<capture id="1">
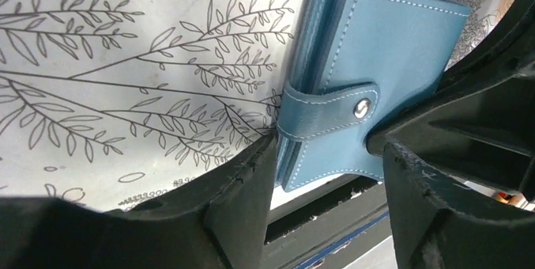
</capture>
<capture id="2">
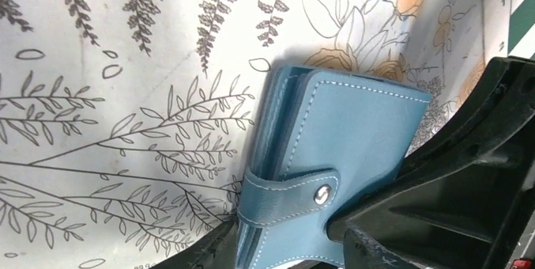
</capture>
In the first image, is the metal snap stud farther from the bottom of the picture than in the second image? yes
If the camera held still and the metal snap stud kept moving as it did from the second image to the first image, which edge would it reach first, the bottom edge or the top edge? the top edge
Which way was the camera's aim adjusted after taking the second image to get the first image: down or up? down
